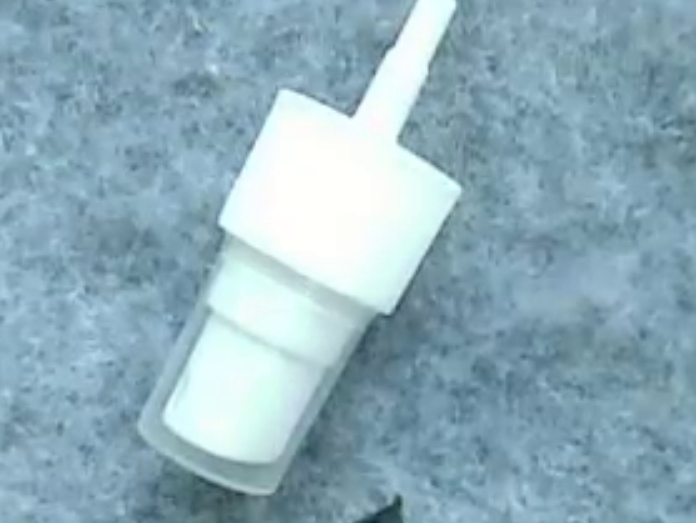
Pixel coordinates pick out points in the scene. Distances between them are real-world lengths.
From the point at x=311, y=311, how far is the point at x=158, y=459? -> Approximately 3.5 cm.
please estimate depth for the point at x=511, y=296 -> Somewhere near 13.3 cm.
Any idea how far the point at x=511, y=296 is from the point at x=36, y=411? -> The distance is about 6.1 cm.
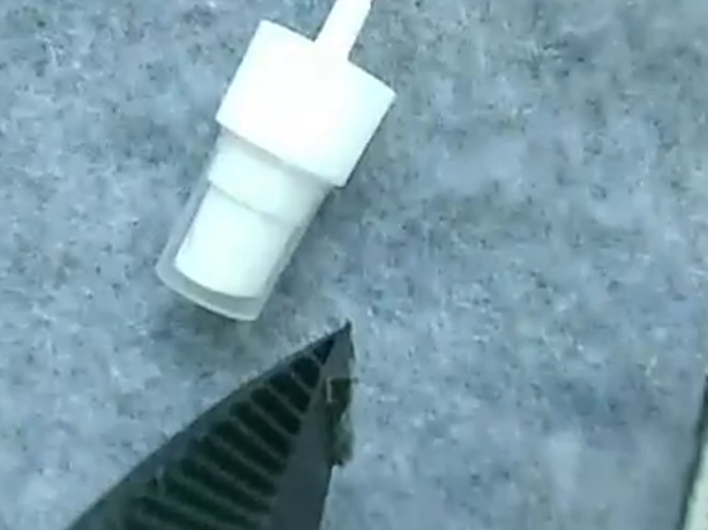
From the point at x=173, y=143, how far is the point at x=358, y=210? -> Approximately 3.4 cm.
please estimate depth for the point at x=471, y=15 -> Somewhere near 13.2 cm.
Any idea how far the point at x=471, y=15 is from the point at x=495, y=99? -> The distance is about 1.4 cm.
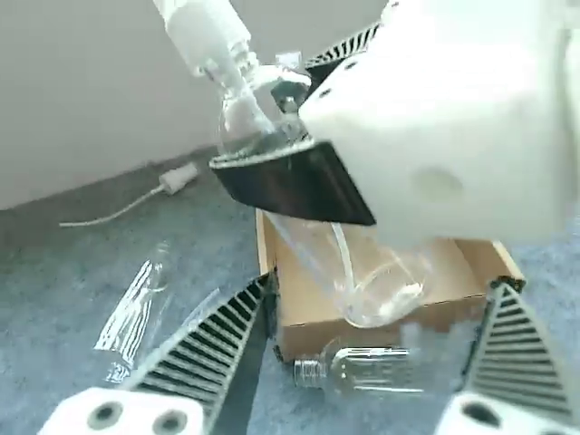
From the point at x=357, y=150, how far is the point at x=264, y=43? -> Approximately 40.1 cm.
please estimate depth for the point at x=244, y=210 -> Somewhere near 38.9 cm.
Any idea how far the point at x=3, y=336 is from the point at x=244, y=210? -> The distance is about 22.1 cm.
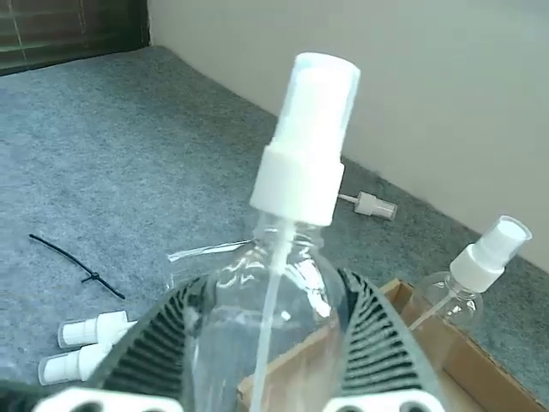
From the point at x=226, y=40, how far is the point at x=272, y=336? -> Approximately 51.6 cm.
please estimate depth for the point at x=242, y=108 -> Somewhere near 53.5 cm.
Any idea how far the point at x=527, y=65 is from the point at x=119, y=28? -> The distance is about 56.4 cm.
